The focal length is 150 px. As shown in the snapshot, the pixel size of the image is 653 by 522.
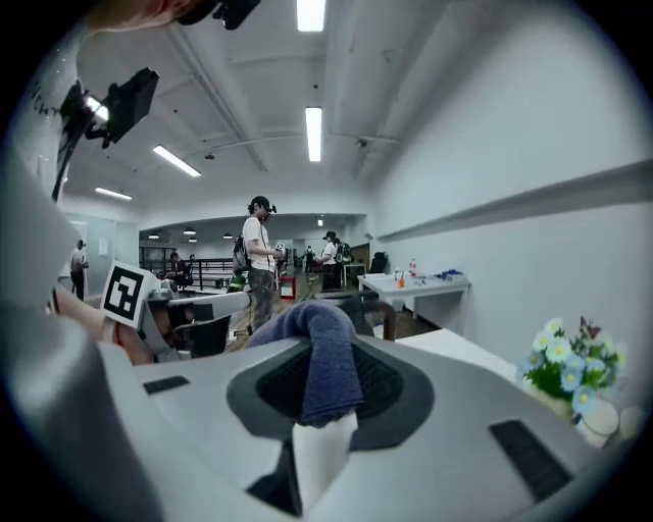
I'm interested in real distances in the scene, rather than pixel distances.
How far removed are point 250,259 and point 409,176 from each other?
2531mm

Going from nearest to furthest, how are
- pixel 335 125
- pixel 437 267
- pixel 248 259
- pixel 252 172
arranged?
pixel 248 259 < pixel 437 267 < pixel 335 125 < pixel 252 172

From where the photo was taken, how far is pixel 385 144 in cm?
241.7

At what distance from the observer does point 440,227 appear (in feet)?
5.622

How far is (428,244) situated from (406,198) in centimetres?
87.3

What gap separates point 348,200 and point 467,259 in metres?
3.198

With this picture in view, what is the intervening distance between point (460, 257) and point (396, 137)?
227.8 centimetres

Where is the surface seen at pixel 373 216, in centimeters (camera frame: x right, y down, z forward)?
(113.8, -112.3, 385.6)

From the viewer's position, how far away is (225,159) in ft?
9.807

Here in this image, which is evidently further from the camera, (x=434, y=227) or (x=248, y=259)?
(x=434, y=227)

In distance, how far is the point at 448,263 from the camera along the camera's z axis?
1.609 m

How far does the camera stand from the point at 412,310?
2.411 meters

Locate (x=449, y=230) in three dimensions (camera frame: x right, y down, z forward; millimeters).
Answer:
(1419, -345, 1560)

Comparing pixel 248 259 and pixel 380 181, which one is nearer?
pixel 248 259

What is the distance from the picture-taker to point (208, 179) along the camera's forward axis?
3566mm

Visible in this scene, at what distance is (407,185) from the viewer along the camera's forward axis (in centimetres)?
222.6

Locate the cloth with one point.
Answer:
[323, 352]

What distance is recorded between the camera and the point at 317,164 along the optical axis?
11.469ft
